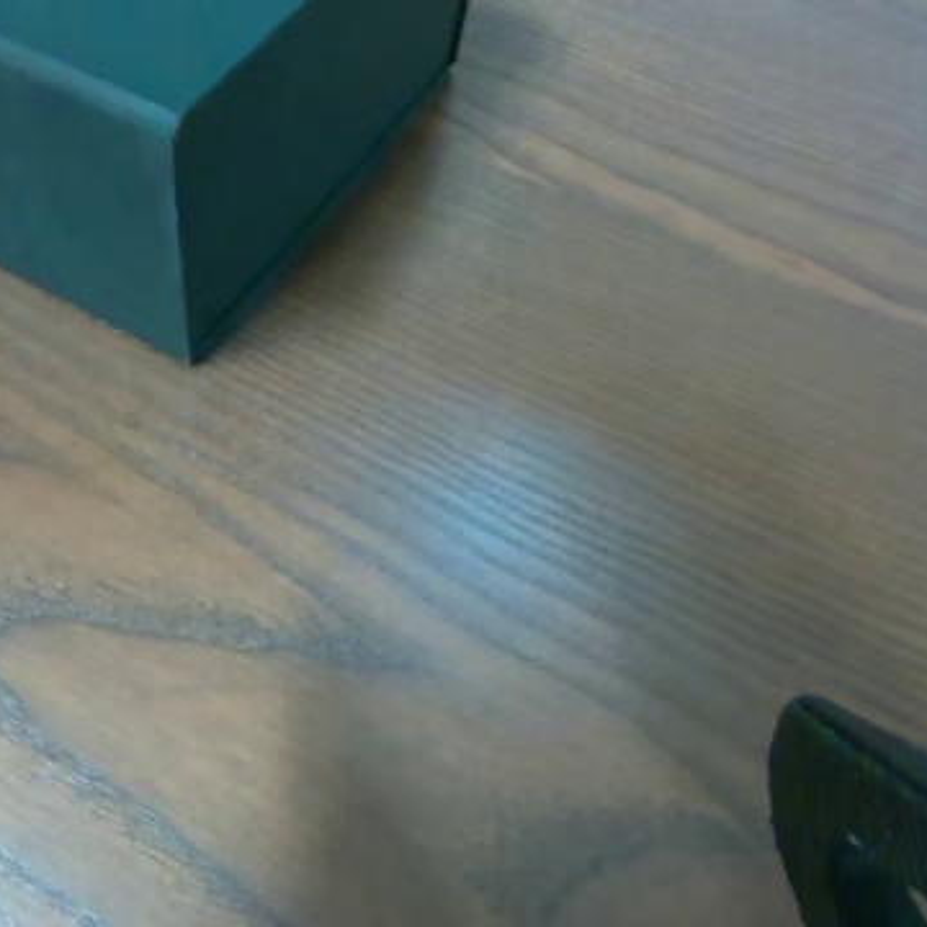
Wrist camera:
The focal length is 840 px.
Which gripper-frame move puts the fingers right at the box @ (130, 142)?
A) left by 4.9 centimetres / up by 5.9 centimetres / forward by 12.0 centimetres
B) left by 4.9 centimetres / down by 5.9 centimetres / forward by 12.0 centimetres
C) right by 4.9 centimetres / up by 5.9 centimetres / forward by 12.0 centimetres
D) right by 4.9 centimetres / down by 5.9 centimetres / forward by 12.0 centimetres
Answer: A
